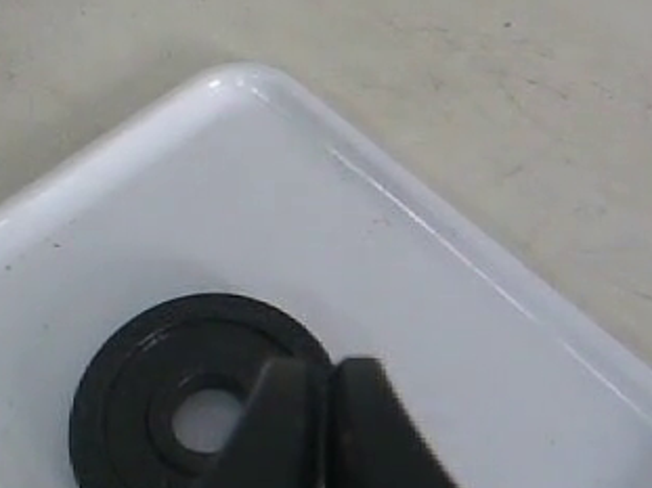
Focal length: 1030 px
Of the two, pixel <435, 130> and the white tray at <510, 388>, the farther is pixel <435, 130>.
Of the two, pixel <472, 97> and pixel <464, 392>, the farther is pixel <472, 97>.
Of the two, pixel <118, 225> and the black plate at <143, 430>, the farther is pixel <118, 225>.
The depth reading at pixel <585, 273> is 412 mm.
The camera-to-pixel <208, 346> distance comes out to 373 mm.
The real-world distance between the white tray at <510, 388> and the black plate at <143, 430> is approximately 132 mm.
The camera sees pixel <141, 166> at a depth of 429 mm.
